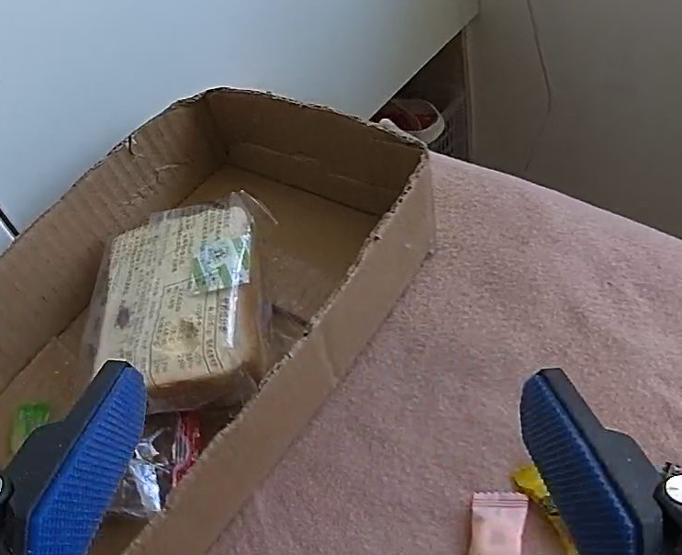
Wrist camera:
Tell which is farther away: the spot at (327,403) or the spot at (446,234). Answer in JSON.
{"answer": "spot at (446,234)"}

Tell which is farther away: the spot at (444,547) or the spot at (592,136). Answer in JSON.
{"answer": "spot at (592,136)"}

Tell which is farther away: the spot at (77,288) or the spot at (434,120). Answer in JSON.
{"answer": "spot at (434,120)"}

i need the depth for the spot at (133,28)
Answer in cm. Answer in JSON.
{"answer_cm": 32.5}

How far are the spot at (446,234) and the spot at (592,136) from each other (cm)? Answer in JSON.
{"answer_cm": 49.8}

